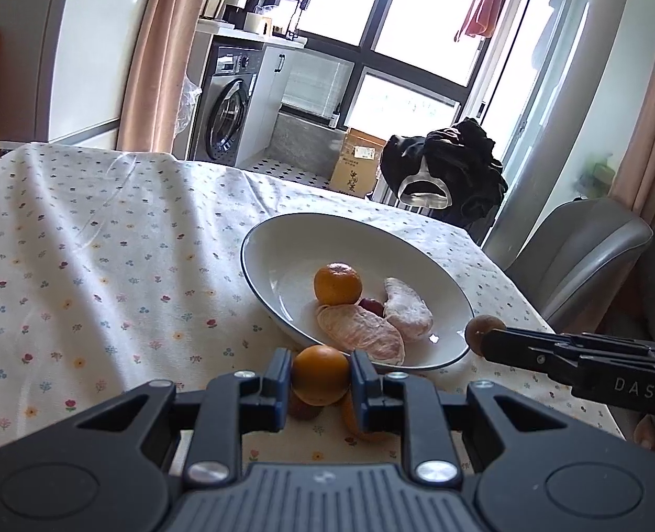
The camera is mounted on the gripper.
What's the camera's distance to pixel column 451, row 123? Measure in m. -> 2.63 meters
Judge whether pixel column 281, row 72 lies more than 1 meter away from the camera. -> yes
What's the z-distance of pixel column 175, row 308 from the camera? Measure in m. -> 0.27 meters
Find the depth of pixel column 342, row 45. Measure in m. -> 2.49 meters
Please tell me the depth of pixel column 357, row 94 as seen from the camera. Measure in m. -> 2.66 meters
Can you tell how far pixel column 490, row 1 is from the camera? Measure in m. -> 1.60 meters
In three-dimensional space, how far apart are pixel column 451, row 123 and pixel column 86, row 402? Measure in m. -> 2.89 meters
